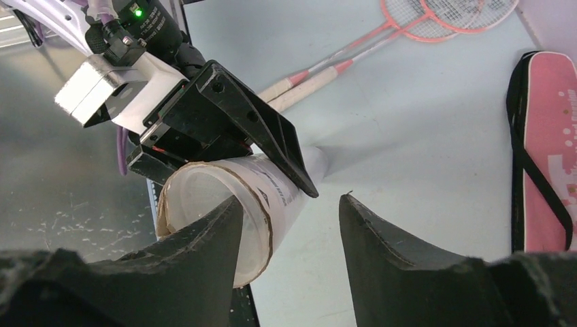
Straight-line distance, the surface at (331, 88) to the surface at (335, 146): 122 mm.
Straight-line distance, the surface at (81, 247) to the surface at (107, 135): 206 mm.
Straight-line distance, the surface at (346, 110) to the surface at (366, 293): 510 mm.
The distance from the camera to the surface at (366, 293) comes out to 95 mm.
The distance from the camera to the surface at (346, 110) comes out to 577 mm.
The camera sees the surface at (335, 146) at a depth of 558 mm.
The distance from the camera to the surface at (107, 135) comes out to 552 mm.
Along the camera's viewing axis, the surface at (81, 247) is 499 mm out.
